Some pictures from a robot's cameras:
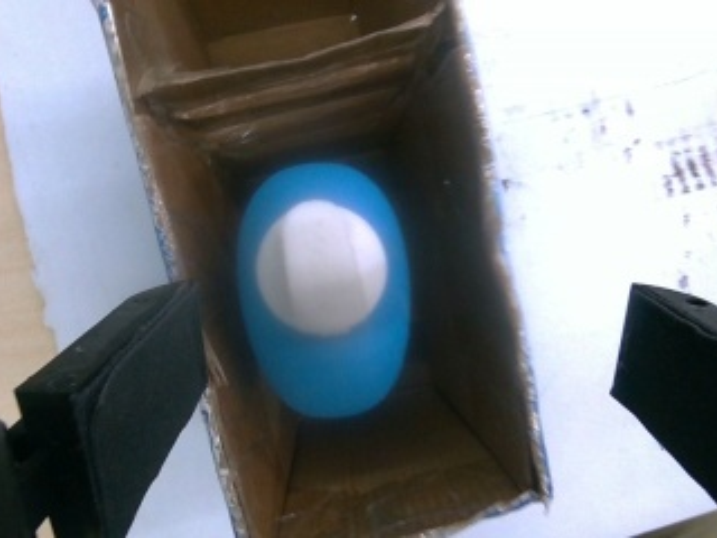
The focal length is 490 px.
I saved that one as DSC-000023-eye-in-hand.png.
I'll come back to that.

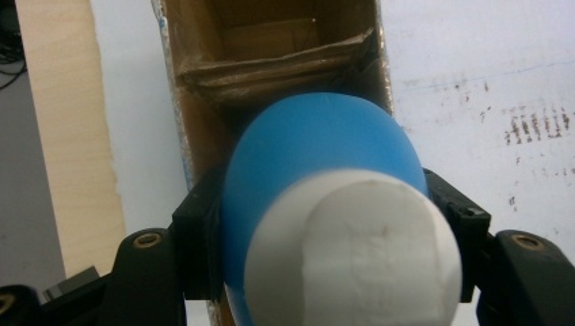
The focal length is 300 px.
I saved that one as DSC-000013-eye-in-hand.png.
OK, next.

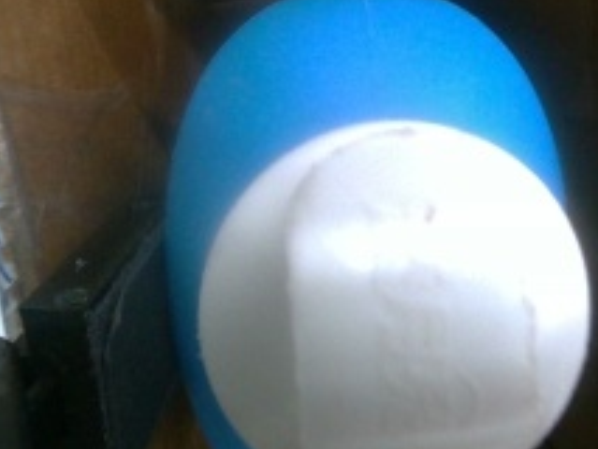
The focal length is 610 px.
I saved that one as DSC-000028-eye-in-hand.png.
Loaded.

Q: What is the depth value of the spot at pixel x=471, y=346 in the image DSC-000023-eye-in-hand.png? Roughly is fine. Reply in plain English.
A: I'd say 195 mm.
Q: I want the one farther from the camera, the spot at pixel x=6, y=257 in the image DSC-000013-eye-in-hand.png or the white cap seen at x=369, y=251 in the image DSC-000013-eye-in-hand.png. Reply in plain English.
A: I'd go with the spot at pixel x=6, y=257 in the image DSC-000013-eye-in-hand.png.
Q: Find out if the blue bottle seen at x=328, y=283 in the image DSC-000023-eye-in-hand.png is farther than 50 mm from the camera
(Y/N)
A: Y
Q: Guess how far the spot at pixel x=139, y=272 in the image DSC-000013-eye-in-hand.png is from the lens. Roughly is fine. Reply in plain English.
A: It's about 60 mm away.
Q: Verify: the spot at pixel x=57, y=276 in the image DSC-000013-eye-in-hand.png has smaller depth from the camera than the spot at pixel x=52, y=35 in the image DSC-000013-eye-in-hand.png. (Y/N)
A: N
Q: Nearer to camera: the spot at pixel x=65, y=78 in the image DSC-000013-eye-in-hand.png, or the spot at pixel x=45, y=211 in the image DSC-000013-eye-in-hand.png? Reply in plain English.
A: the spot at pixel x=65, y=78 in the image DSC-000013-eye-in-hand.png
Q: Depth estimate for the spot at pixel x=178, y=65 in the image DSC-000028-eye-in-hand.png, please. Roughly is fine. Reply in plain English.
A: It's 154 mm away.
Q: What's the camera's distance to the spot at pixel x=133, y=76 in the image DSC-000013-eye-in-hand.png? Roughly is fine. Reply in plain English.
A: 313 mm or so.
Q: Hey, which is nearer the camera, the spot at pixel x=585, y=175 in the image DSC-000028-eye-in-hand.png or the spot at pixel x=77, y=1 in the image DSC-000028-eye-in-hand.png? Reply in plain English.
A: The spot at pixel x=77, y=1 in the image DSC-000028-eye-in-hand.png is in front.
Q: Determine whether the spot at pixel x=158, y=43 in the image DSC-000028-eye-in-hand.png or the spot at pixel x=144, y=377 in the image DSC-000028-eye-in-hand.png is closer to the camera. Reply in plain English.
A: Pretty sure it's the spot at pixel x=144, y=377 in the image DSC-000028-eye-in-hand.png.
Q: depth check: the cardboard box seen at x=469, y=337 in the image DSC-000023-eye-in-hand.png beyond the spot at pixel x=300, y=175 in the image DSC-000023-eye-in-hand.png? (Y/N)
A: Y
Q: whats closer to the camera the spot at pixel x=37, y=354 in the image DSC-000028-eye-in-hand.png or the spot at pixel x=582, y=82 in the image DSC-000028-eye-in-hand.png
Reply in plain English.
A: The spot at pixel x=37, y=354 in the image DSC-000028-eye-in-hand.png, by the look of it.
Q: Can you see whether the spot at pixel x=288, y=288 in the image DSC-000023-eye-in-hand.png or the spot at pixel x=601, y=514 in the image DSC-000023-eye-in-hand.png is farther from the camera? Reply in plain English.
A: I think the spot at pixel x=601, y=514 in the image DSC-000023-eye-in-hand.png.
